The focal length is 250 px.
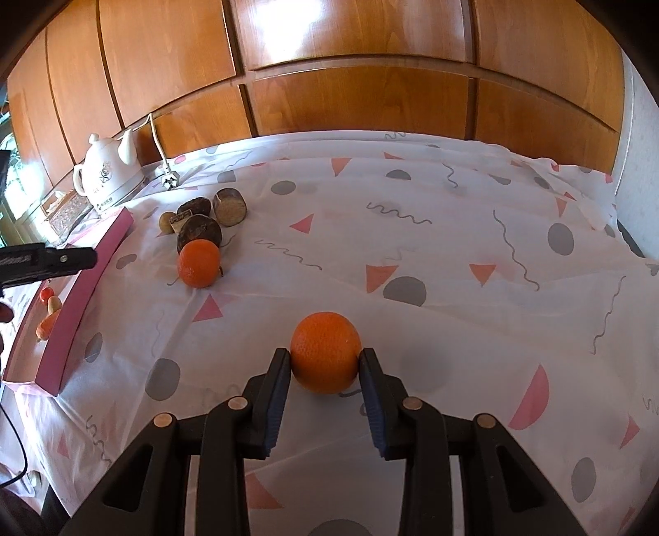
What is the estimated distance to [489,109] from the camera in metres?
0.269

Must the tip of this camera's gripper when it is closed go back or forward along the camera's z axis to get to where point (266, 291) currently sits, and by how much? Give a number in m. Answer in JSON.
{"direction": "forward", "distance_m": 0.055}

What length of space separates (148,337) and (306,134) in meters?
0.381

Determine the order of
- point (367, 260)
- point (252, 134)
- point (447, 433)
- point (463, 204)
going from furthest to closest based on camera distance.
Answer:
point (252, 134) > point (463, 204) > point (367, 260) > point (447, 433)

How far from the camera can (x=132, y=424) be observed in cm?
11.3

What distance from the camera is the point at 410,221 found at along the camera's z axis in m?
0.222

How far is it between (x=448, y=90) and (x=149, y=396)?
51.7cm

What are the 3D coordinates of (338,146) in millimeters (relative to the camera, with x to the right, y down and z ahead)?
(22, -216, 345)

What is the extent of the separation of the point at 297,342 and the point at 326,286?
0.232 ft

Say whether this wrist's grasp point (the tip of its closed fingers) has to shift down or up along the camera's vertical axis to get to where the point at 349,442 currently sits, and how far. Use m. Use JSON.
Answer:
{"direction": "down", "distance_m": 0.039}

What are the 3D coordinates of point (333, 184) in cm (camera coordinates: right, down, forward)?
(1.1, -12.1, 28.1)

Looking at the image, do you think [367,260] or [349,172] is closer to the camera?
[367,260]

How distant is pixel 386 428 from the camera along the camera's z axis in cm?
6.8

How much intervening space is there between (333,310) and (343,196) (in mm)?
152

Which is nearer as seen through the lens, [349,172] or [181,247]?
[181,247]

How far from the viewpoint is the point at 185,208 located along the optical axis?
0.255 metres

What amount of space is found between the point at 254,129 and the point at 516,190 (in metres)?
0.445

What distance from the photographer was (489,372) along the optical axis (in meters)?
0.115

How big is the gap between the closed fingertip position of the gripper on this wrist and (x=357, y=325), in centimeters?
3.5

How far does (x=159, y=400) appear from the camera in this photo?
0.127 meters

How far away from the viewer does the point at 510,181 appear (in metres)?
0.231

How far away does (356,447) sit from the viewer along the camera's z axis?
0.344 feet

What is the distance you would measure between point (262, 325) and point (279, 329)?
0.013 metres

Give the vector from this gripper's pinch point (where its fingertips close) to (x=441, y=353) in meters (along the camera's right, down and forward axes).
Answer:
(0.067, 0.001, 0.003)

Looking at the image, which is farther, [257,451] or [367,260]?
[367,260]

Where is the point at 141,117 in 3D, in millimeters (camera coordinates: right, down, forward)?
(-428, -399, 374)

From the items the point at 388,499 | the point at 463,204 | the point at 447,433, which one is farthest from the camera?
the point at 463,204
